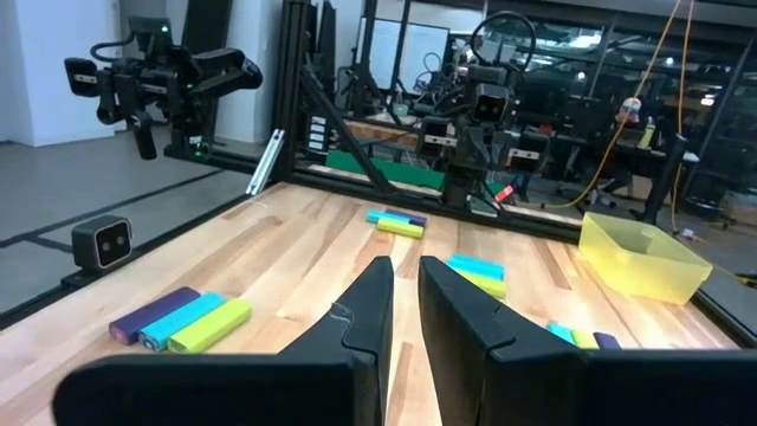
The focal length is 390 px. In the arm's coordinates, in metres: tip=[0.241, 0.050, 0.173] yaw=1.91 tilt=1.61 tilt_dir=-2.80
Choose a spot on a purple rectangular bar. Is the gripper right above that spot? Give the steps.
Purple rectangular bar: pixel (124, 327)
Where the gripper would land: below the picture
Error right in the picture ≈ -0.197 m
Error up in the picture ≈ 0.173 m
Picture right, in the arm's axes = (cos(yaw), sin(yaw)) = (cos(1.91), sin(1.91)) = (-0.333, 0.943)
Picture up, in the arm's axes = (-sin(yaw), cos(yaw)) = (-0.943, -0.333)
Move = error right × picture right + error up × picture up = -0.197 × (-0.333, 0.943) + 0.173 × (-0.943, -0.333) = (-0.098, -0.243) m
New position = tip + move = (0.241, 0.050) + (-0.098, -0.243) = (0.143, -0.193) m
Length of the move = √((-0.098)² + (-0.243)²) = 0.262 m
Lined up (within 0.02 m)? 0.262 ≥ 0.02, so no
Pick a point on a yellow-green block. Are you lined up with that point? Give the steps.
Yellow-green block: pixel (214, 326)
Where the gripper would land: below the picture
Error right in the picture ≈ -0.129 m
Error up in the picture ≈ 0.192 m
Picture right, in the arm's axes = (cos(yaw), sin(yaw)) = (cos(1.91), sin(1.91)) = (-0.333, 0.943)
Picture up, in the arm's axes = (-sin(yaw), cos(yaw)) = (-0.943, -0.333)
Move = error right × picture right + error up × picture up = -0.129 × (-0.333, 0.943) + 0.192 × (-0.943, -0.333) = (-0.138, -0.186) m
New position = tip + move = (0.241, 0.050) + (-0.138, -0.186) = (0.103, -0.136) m
Length of the move = √((-0.138)² + (-0.186)²) = 0.232 m
Lined up (within 0.02 m)? 0.232 ≥ 0.02, so no
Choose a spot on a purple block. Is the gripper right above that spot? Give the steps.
Purple block: pixel (600, 336)
Where the gripper would land: below the picture
Error right in the picture ≈ 0.264 m
Error up in the picture ≈ 0.256 m
Picture right, in the arm's axes = (cos(yaw), sin(yaw)) = (cos(1.91), sin(1.91)) = (-0.333, 0.943)
Picture up, in the arm's axes = (-sin(yaw), cos(yaw)) = (-0.943, -0.333)
Move = error right × picture right + error up × picture up = 0.264 × (-0.333, 0.943) + 0.256 × (-0.943, -0.333) = (-0.329, 0.164) m
New position = tip + move = (0.241, 0.050) + (-0.329, 0.164) = (-0.088, 0.214) m
Length of the move = √((-0.329)² + 0.164²) = 0.368 m
Lined up (within 0.02 m)? 0.368 ≥ 0.02, so no
